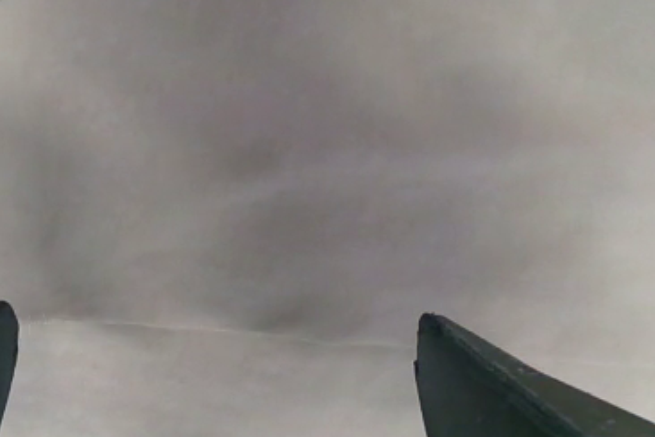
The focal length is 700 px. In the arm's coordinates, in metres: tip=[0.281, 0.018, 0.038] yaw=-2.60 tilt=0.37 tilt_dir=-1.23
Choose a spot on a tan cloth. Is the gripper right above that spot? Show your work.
Tan cloth: at (244, 76)
Going straight down, the gripper lands at: (209, 256)
Gap right in the image ~ 0.008 m
Gap up in the image ~ 0.046 m
Image right, in the arm's axes = (cos(yaw), sin(yaw)) = (cos(-2.60), sin(-2.60)) = (-0.857, -0.516)
Image up, in the arm's axes = (-sin(yaw), cos(yaw)) = (0.516, -0.857)
Move = gap right * image right + gap up * image up = 0.008 * (-0.857, -0.516) + 0.046 * (0.516, -0.857) = (0.017, -0.044) m
Target = tip + move = (0.281, 0.018) + (0.017, -0.044) = (0.298, -0.026) m
Distance to move = sqrt(0.017**2 + (-0.044)**2) = 0.047 m
Lined up (within 0.02 m)? 0.047 >= 0.02, so no
